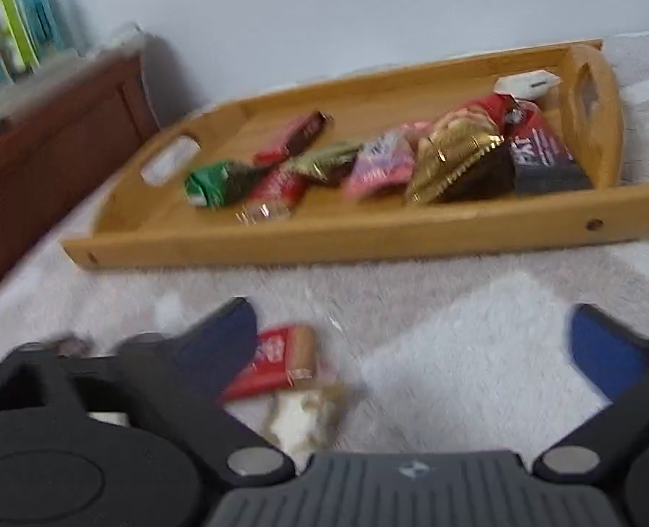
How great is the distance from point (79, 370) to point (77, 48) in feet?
2.991

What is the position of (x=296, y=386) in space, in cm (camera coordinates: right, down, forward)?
(-1.3, 5.1, 22.4)

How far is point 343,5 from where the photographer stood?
0.637m

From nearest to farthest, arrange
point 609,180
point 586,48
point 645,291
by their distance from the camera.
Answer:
point 645,291
point 609,180
point 586,48

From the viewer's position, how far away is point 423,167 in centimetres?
27.1

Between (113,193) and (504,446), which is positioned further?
(113,193)

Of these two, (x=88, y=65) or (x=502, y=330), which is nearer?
(x=502, y=330)

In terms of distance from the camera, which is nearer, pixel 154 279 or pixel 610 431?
pixel 610 431

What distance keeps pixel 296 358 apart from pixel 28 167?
481 mm

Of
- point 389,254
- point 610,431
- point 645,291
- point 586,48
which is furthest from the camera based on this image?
point 586,48

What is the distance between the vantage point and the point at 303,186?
1.135 feet

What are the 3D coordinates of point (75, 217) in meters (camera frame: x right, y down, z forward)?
(-0.270, -0.040, 0.541)

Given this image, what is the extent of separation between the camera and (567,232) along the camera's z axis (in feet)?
0.736

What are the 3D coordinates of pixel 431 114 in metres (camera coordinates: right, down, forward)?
(0.080, -0.112, 0.393)

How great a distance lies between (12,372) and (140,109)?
70.7 cm

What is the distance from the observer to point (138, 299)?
0.328 metres

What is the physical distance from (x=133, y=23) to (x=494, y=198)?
71.6 cm

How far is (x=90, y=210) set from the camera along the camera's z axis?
536 millimetres

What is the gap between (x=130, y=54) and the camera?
697 mm

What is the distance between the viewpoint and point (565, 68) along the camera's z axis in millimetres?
369

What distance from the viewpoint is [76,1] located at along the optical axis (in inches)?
30.04

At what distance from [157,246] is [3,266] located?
0.321 meters

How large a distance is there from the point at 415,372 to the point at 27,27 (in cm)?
79.8
